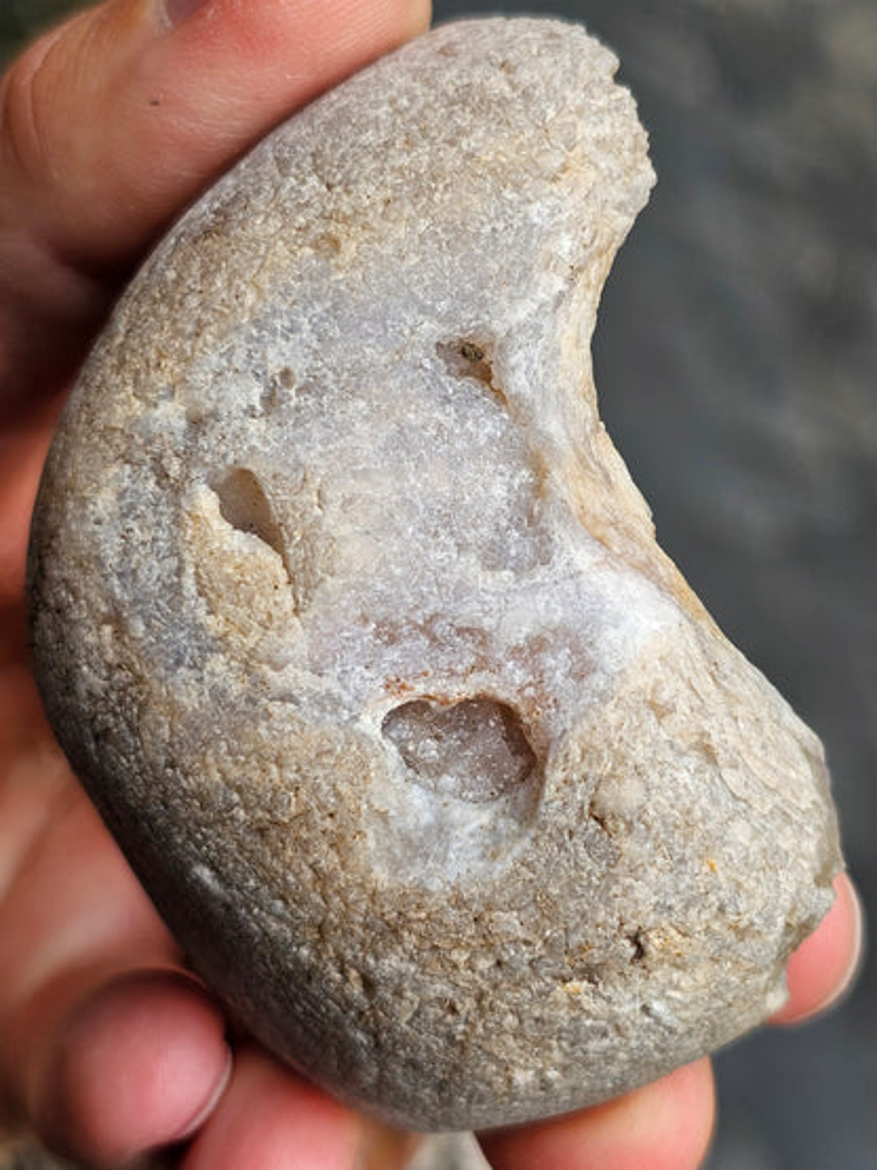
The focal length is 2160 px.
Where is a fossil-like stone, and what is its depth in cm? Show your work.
Location: (420, 610)
Edges: (319, 104), (521, 1116)
Size in pixels = sqrt((521 - 319)**2 + (1116 - 104)**2) = 1032 px
Physical size ~ 8.0 cm
Distance = focal length * physical size / size in pixels = 2160 * 8.0 / 1032 = 16.7 cm
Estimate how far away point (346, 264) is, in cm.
16.8
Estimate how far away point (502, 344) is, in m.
0.170
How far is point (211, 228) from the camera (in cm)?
17.2
